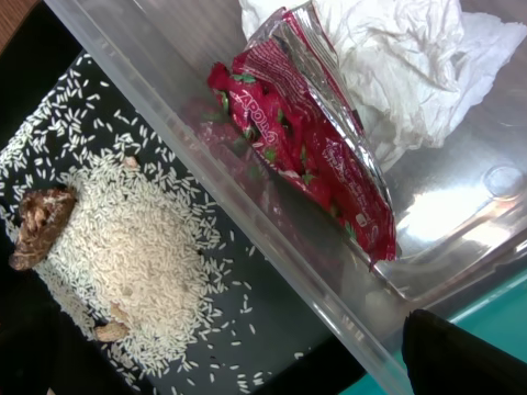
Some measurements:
Can you tell me how I should move the hand, sideways, vertically and forward or back, to get to the white napkin @ column 425, row 51 (inches)?
3.4 right, 2.4 up, 4.1 forward

The black tray @ column 42, row 49: nearer than 20 inches to the end effector's fingertips?
Yes

